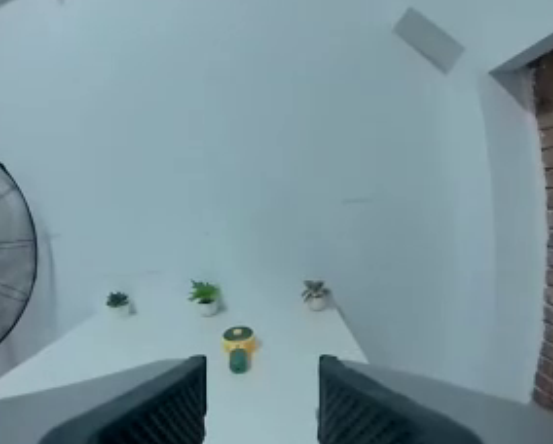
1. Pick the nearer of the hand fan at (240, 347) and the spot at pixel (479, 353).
hand fan at (240, 347)
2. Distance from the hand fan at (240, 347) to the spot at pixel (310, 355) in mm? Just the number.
144
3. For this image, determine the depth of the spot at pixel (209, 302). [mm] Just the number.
812
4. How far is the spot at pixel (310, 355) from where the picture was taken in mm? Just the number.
573
